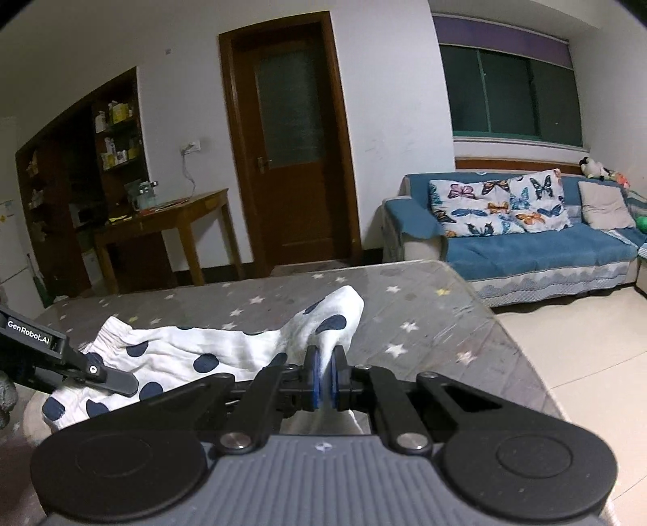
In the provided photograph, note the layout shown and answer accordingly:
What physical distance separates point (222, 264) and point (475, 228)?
1.98m

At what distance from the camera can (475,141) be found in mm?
2275

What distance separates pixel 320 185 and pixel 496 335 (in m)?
2.20

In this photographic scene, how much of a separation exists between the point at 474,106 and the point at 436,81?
937 mm

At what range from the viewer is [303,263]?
8.473ft

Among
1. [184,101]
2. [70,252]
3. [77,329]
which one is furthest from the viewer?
[70,252]

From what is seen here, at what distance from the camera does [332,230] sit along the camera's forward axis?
2.50 m

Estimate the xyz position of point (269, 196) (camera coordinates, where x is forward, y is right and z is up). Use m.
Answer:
(2.409, -0.447, 0.708)

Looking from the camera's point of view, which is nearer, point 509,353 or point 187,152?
point 509,353

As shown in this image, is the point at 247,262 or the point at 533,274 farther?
the point at 247,262

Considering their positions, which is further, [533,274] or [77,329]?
[533,274]

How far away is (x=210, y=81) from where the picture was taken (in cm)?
183.0

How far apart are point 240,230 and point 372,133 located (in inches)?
49.77

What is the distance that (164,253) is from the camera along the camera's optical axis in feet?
8.00

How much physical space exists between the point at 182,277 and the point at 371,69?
2350 mm

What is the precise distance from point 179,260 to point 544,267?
9.010 feet

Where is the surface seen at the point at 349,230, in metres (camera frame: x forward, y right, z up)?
(2.292, 0.204, 0.393)

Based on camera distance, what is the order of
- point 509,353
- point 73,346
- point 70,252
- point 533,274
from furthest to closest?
point 70,252, point 533,274, point 73,346, point 509,353

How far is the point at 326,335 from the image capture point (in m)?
0.14

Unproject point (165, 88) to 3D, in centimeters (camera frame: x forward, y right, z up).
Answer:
(184.8, -130.1, 158.9)

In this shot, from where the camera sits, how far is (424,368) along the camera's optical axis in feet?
1.05

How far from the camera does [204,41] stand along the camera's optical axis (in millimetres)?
1674

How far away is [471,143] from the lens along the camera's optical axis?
2286 mm
